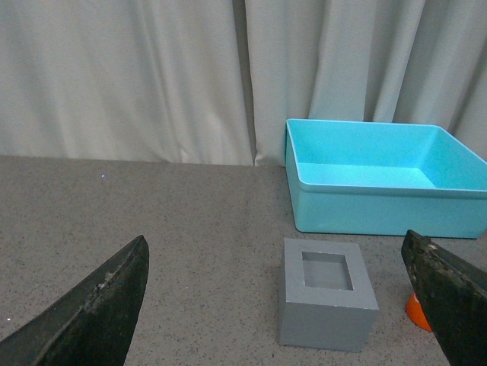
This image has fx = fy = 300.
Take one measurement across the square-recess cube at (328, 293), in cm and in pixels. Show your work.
Physical size: about 11.8 cm
Endpoints: (324, 348), (333, 241)
Size in the image = sqrt((333 - 324)^2 + (348 - 241)^2) = 107 px
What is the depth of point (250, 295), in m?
0.39
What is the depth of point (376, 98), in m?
0.62
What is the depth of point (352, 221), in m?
0.47
